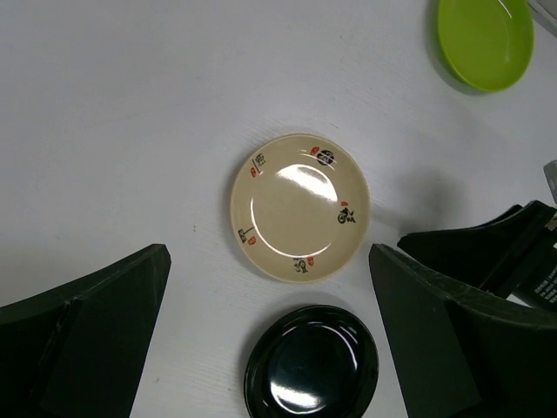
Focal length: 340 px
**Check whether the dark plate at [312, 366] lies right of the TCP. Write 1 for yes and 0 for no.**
1

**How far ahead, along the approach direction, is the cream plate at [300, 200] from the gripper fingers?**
0.154 m

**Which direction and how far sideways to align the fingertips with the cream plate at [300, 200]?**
0.027 m to the right

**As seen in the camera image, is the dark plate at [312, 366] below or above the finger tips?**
below

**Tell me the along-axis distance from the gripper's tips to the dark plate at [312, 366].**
0.018 m

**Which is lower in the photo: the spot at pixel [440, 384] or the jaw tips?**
the spot at pixel [440, 384]

